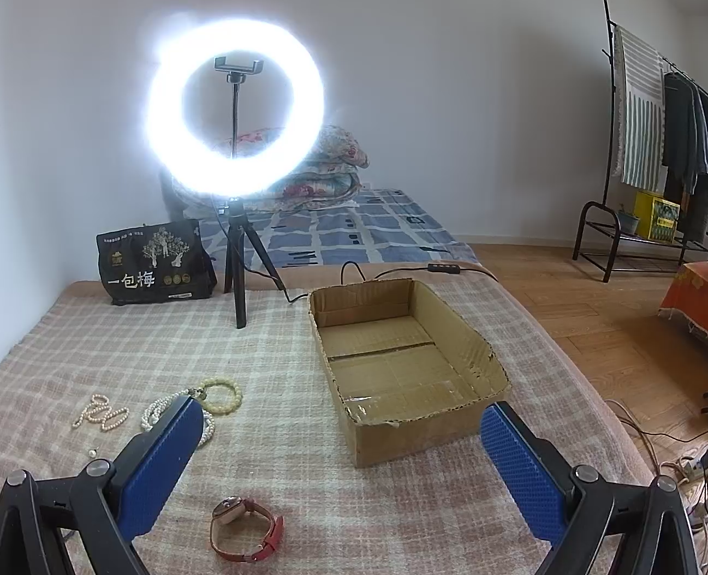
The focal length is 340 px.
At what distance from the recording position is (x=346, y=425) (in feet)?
0.921

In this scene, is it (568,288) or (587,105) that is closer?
(568,288)

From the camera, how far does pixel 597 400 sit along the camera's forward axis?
0.326 meters

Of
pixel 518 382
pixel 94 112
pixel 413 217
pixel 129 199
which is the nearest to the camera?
pixel 518 382

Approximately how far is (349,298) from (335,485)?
0.276 metres

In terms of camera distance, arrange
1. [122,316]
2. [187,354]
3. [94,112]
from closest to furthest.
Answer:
[187,354]
[122,316]
[94,112]

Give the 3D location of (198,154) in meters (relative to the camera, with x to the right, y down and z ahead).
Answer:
(-0.231, -0.202, 0.439)

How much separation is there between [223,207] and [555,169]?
195.1 centimetres

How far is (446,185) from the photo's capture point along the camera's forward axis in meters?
1.720

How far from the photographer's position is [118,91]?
2.314 ft

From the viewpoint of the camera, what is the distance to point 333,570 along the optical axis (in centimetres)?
18.7

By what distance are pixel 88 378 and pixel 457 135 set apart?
1.812 m

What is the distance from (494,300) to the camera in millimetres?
559

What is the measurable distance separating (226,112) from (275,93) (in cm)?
25.6

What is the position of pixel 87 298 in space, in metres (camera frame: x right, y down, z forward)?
(-0.585, 0.017, 0.571)

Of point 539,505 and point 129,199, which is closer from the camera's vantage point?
point 539,505

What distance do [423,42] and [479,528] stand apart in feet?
6.136

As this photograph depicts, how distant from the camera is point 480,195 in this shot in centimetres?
175.4

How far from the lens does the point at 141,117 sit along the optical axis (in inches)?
34.44

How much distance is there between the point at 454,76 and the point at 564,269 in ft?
3.830

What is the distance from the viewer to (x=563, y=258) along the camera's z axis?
172.0 cm

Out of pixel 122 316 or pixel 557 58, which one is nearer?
pixel 122 316

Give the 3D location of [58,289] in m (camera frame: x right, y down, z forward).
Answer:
(-0.680, -0.003, 0.555)
